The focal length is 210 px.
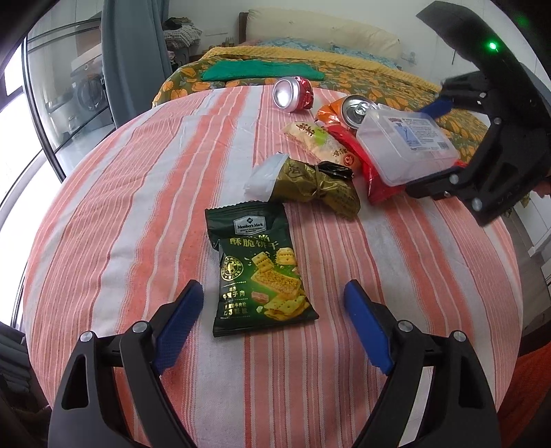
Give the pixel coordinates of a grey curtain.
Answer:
(134, 52)

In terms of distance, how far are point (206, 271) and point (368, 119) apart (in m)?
0.161

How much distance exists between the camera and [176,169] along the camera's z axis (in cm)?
18.8

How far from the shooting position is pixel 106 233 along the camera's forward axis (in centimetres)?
13.7

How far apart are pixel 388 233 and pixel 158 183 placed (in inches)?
8.14

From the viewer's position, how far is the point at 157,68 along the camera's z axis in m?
1.150

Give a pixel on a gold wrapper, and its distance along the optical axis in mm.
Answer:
(317, 186), 142 mm

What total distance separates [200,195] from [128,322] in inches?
4.42

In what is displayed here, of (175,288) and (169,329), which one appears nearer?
(169,329)

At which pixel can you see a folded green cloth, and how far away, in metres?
[262, 71], 0.470 metres

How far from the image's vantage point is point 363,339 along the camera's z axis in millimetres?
83

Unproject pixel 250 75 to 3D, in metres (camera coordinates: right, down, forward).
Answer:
(-0.063, -0.404, 0.434)

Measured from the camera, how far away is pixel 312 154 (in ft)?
0.652

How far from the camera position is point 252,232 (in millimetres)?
130

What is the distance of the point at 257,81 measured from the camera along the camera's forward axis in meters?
0.422

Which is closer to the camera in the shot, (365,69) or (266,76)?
(266,76)

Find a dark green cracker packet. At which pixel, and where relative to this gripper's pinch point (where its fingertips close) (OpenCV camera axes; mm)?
(258, 272), offset (-8, -13, -21)

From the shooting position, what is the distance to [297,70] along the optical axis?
1.635 ft

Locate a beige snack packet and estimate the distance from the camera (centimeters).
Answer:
(313, 138), 19.2 centimeters

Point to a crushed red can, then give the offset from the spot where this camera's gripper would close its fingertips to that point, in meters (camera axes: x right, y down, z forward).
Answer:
[293,93], offset (0.027, -0.235, 0.128)

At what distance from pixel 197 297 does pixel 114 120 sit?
1805mm

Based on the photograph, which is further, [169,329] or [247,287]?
[247,287]

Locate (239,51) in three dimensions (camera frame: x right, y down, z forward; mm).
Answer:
(-177, -907, 766)
